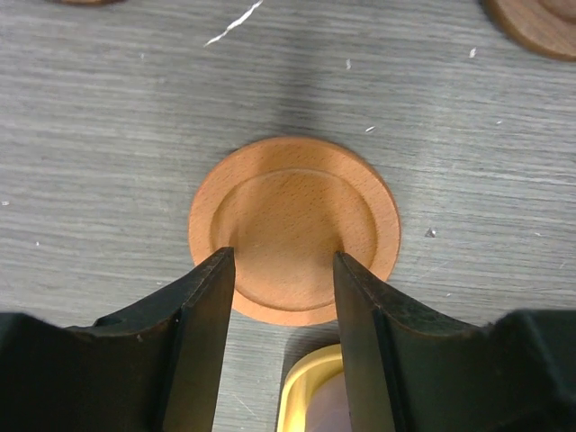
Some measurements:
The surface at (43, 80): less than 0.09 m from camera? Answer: No
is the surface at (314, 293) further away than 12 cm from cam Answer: Yes
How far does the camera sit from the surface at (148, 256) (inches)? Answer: About 6.4 in.
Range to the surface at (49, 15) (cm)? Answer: I'd say 12.2 cm.
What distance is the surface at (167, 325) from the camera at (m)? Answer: Estimated at 0.070 m.
